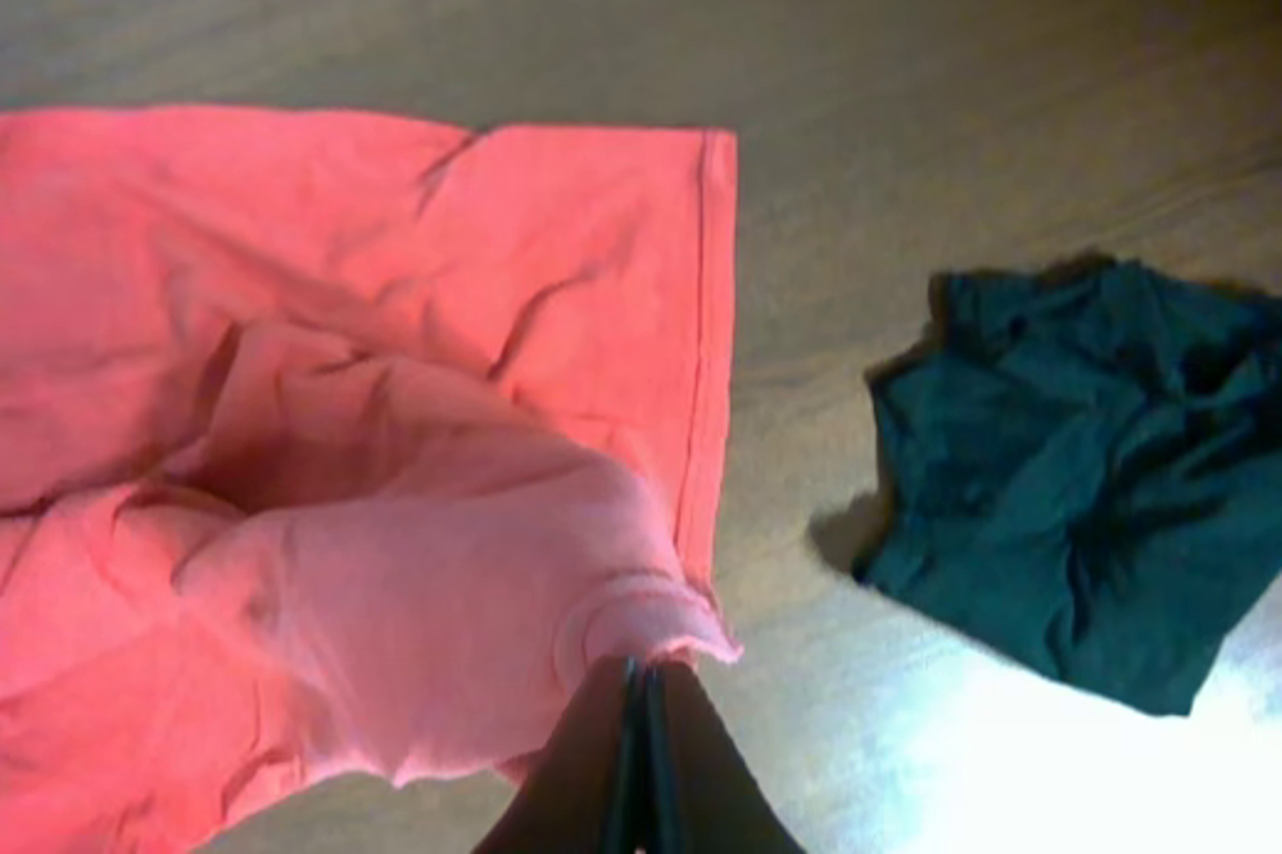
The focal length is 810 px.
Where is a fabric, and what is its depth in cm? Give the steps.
Pixel: (290, 360)
Opposite edges: (295, 115), (295, 788)
Size in the image = 788 - 115 = 673 px
True size ≈ 33.9 cm
Distance from the camera = focal length * true size / size in the image = 810 * 33.9 / 673 = 40.8 cm
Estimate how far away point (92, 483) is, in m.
0.397
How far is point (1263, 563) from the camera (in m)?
0.345
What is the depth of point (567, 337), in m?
0.407
